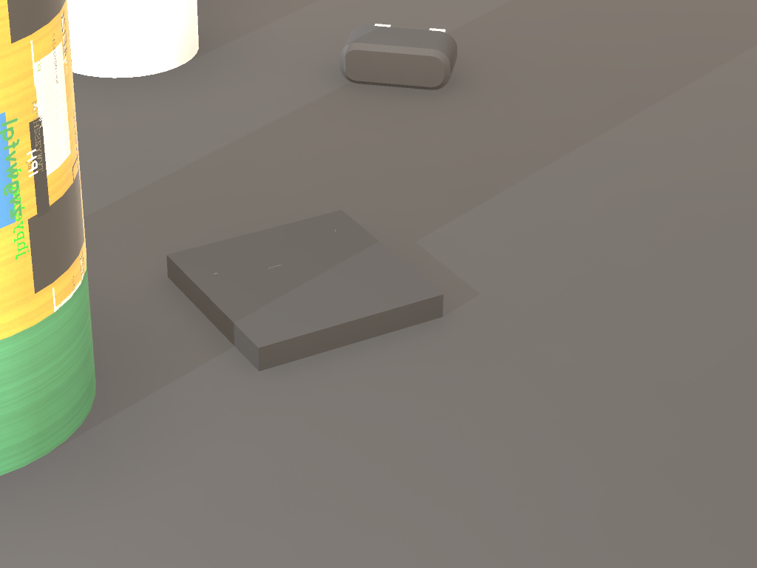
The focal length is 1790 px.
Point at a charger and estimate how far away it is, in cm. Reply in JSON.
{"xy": [398, 57], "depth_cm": 67.5}
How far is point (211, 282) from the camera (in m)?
0.54
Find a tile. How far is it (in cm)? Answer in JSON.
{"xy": [303, 288], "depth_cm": 53.4}
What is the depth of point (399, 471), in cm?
46.9
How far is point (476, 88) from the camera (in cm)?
68.4
